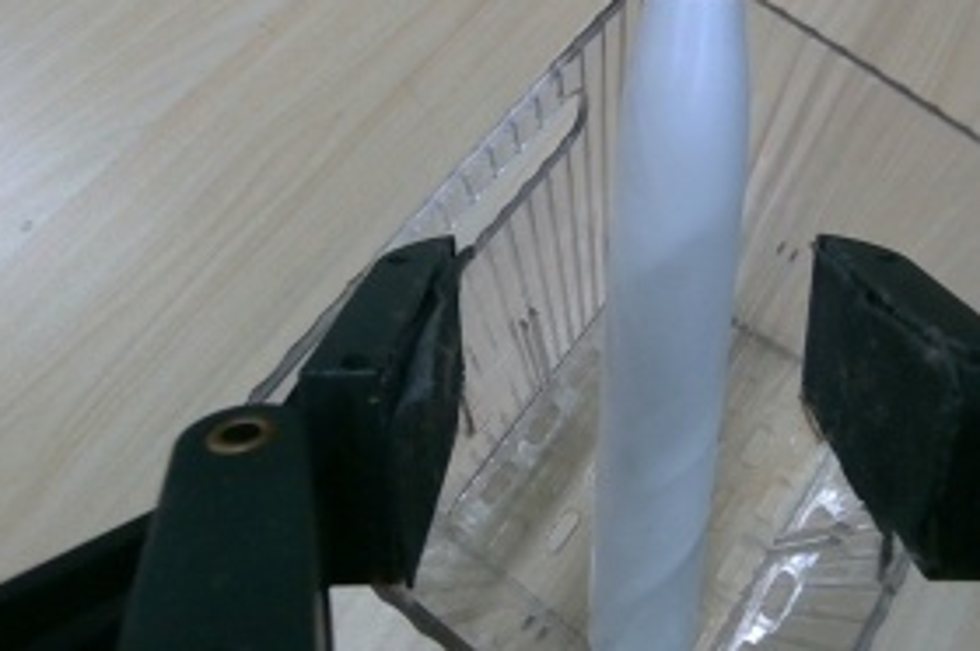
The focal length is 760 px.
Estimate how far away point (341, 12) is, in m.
0.28
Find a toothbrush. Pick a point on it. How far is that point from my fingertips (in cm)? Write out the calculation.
Where the fingertips would meet: pixel (642, 288), depth ≈ 11.4 cm
Toothbrush: pixel (684, 117), depth ≈ 12.6 cm
Ahead = object depth - fingertip depth = 12.6 - 11.4 = 1.2 cm
Right of the fingertips ≈ 0.8 cm
Down from the fingertips ≈ -2.8 cm
Straight-line distance = √(ahead² + right² + down²) = √(1.2² + 0.8² + (-2.8)²) = 3.1 cm
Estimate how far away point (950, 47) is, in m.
0.27
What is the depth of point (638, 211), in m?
0.13
